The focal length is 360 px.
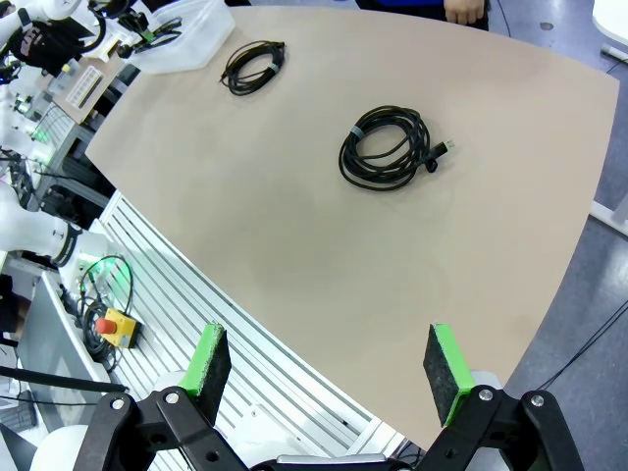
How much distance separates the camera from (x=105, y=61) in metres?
1.625

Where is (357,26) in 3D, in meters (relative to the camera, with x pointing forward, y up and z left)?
(0.611, 0.431, -0.085)

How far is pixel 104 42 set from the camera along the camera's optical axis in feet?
5.379

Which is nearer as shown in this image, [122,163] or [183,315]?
[183,315]

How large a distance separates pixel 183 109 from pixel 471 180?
0.641 meters

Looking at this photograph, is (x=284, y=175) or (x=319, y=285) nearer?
(x=319, y=285)

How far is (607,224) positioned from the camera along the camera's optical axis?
1041mm

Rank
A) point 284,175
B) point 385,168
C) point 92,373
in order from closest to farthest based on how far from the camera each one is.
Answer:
point 385,168 → point 284,175 → point 92,373

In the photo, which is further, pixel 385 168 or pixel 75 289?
pixel 75 289

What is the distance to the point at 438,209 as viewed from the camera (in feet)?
1.421

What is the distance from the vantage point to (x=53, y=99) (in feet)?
5.957

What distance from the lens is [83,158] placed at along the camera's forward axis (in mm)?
2253

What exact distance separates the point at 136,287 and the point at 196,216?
0.379 meters

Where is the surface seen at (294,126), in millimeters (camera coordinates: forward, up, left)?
(579, 198, 34)

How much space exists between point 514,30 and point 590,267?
1347 millimetres

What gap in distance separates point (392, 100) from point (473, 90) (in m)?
0.130

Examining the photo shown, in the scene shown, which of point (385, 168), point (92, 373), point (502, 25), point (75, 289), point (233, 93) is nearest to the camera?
point (385, 168)

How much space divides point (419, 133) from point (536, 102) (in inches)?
7.56

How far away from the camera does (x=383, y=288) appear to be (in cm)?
42.9

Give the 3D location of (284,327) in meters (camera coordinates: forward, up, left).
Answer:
(0.465, -0.113, 0.042)

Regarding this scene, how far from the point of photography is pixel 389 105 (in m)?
0.516

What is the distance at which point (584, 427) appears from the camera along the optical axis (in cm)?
86.4

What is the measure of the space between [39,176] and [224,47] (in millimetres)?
1492
